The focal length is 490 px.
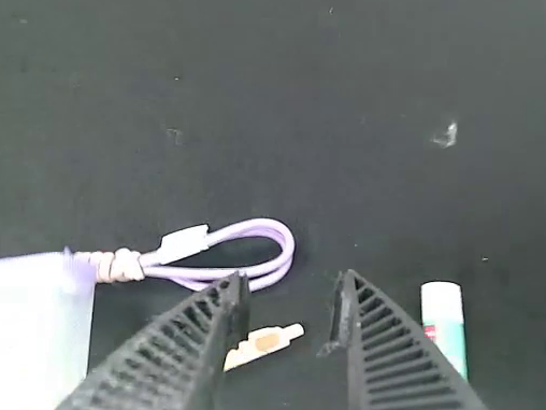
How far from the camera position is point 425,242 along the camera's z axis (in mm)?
295

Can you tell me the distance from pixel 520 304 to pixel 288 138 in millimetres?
173

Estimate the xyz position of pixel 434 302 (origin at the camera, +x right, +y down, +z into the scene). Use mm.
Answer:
(89, 54, 268)

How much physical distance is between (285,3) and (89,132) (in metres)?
0.175

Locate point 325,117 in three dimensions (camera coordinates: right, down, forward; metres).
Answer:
(0.036, -0.059, 0.333)

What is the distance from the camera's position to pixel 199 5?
377 mm

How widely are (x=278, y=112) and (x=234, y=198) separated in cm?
7.1

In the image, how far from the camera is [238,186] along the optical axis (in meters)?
0.313

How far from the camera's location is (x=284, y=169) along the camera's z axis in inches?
12.50

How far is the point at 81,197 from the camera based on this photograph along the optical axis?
312 millimetres

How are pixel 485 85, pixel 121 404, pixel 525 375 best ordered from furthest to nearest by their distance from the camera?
pixel 485 85 > pixel 525 375 > pixel 121 404

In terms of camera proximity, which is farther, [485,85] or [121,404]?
[485,85]

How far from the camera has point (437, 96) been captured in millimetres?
338

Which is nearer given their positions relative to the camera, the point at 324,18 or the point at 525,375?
the point at 525,375

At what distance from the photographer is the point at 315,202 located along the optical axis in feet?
1.008

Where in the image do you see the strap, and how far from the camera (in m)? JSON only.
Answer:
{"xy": [227, 255], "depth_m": 0.294}

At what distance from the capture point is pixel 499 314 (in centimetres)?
27.6

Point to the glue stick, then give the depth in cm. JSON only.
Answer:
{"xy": [443, 320], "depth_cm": 26.2}

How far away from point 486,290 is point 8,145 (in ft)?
1.037
